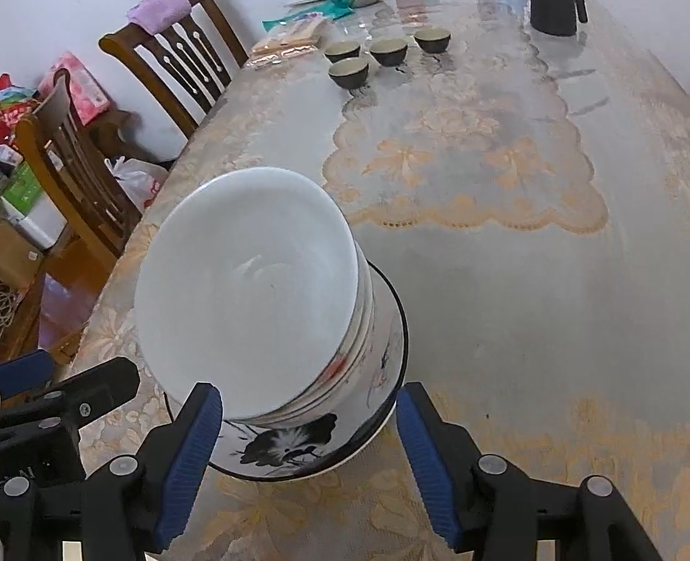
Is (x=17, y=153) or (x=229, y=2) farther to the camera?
(x=17, y=153)

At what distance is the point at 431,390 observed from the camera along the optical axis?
0.262m

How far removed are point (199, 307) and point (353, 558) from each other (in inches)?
7.55

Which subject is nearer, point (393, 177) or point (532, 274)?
point (532, 274)

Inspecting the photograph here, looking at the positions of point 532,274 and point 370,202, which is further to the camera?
point 370,202

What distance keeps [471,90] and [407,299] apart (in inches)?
13.00

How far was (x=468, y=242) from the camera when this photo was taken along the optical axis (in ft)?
1.061

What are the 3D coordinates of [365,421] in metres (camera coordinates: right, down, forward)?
(0.013, 0.086, 0.224)

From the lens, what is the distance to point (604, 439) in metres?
0.206

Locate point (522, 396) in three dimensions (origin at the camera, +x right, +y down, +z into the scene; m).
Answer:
(0.126, 0.080, 0.242)

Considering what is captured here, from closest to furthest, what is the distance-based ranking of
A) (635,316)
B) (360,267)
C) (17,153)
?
(360,267)
(635,316)
(17,153)

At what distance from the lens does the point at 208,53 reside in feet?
3.265

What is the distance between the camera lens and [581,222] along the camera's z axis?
0.305 meters

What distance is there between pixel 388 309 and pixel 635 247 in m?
0.245

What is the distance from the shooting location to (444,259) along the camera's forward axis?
0.320 metres

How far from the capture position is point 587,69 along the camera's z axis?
0.442 meters

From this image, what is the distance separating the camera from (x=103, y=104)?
139.1 cm

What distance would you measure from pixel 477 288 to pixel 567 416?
0.124 metres

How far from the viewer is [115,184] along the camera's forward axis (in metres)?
0.966

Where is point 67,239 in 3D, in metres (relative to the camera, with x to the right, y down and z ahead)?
(-1.152, -0.180, 1.296)

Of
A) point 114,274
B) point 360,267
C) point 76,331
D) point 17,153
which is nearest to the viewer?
point 360,267

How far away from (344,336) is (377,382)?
9.9cm
